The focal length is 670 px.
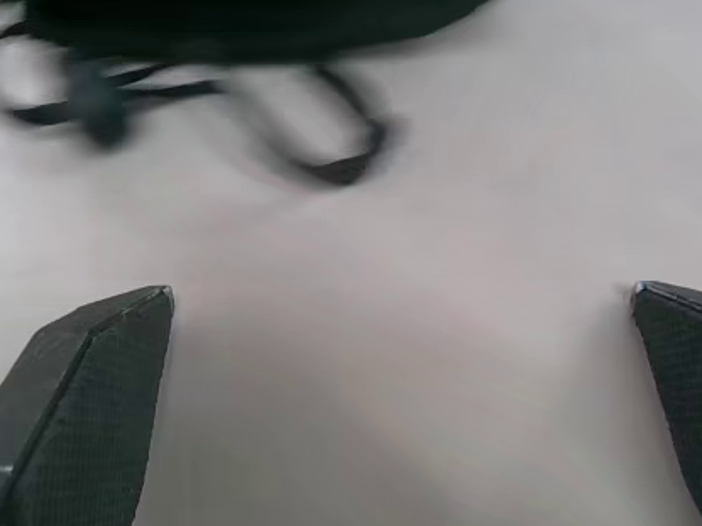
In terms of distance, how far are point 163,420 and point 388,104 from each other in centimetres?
7.0

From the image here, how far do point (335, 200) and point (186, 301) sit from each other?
3.1cm

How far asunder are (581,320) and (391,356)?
3.0cm

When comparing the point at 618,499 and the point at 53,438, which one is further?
the point at 618,499

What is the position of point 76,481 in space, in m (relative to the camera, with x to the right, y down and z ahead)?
(-0.027, 0.022, 0.066)

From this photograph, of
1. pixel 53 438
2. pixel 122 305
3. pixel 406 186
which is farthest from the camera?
pixel 406 186

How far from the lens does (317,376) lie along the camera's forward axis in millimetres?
101

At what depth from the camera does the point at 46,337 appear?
2.96 inches

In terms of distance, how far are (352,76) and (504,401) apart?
0.227 feet

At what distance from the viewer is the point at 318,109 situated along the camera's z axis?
12.8 cm

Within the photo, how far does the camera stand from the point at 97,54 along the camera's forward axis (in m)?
0.130

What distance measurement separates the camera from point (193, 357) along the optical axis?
0.103m

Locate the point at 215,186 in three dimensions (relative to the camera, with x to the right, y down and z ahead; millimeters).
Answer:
(-25, -14, 121)

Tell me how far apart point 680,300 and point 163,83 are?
10.0 centimetres

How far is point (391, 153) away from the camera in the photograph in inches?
4.83

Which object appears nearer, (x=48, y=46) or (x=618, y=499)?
(x=618, y=499)

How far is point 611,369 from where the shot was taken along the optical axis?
0.100 metres

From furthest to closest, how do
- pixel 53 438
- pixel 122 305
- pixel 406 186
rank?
pixel 406 186 → pixel 122 305 → pixel 53 438

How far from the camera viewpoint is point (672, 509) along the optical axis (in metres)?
0.090

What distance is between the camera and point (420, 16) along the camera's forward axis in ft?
0.438

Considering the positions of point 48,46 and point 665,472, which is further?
point 48,46

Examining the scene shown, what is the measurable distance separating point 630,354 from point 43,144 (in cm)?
11.0

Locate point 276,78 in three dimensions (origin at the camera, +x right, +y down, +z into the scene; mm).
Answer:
(-15, -36, 131)
